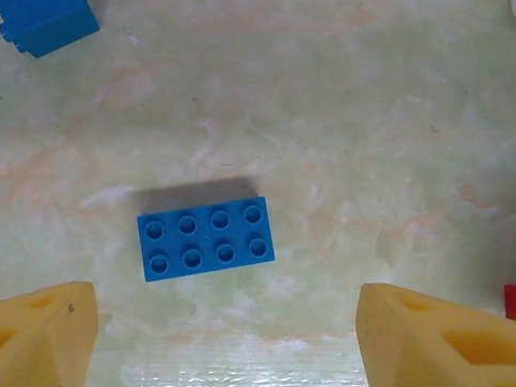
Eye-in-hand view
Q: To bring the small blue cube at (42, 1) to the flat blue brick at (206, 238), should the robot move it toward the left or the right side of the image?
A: Right
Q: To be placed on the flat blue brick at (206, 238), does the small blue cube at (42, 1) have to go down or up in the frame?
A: Down
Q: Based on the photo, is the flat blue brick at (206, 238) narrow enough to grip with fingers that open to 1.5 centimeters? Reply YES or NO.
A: NO
